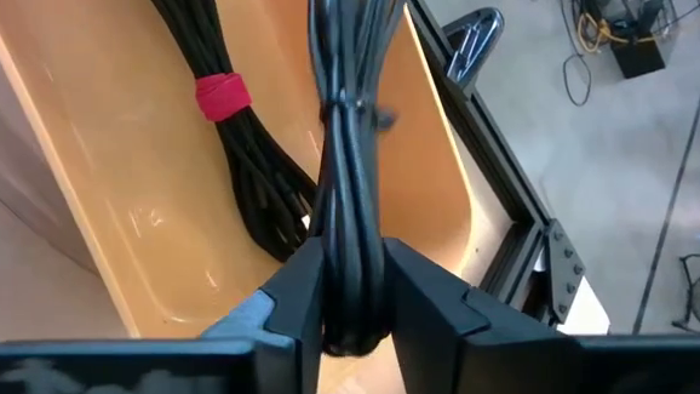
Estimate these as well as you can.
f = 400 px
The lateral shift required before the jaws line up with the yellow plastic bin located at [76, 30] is 4.6 inches to the left.
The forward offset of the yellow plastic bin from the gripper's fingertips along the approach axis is 3.3 inches.
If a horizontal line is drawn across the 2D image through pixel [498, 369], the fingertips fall above it.
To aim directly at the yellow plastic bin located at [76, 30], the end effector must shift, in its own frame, up.
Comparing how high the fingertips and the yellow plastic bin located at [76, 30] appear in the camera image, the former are lower.
